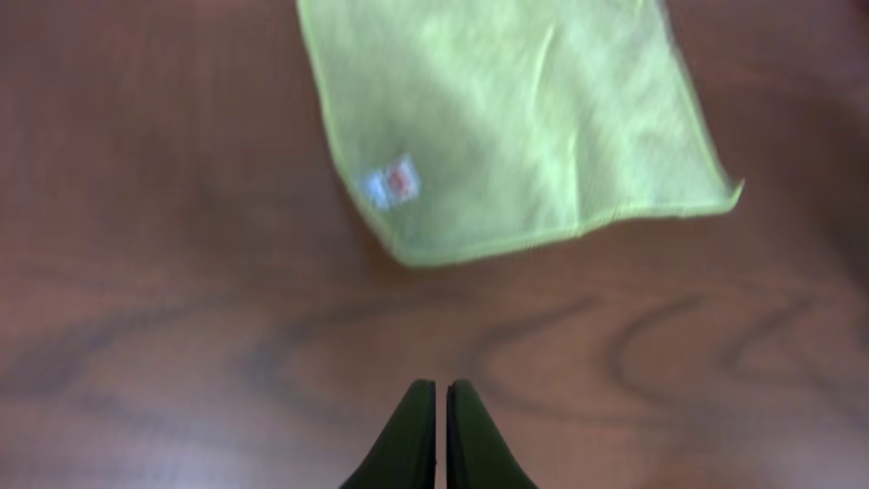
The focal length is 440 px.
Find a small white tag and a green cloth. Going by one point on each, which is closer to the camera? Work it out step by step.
Small white tag: pixel (390, 185), depth ≈ 26.1 cm
Green cloth: pixel (523, 95), depth ≈ 29.8 cm
Comparison: 26.1 < 29.8
Answer: small white tag
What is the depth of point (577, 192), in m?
0.29
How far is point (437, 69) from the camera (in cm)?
28.8
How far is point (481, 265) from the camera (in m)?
0.27
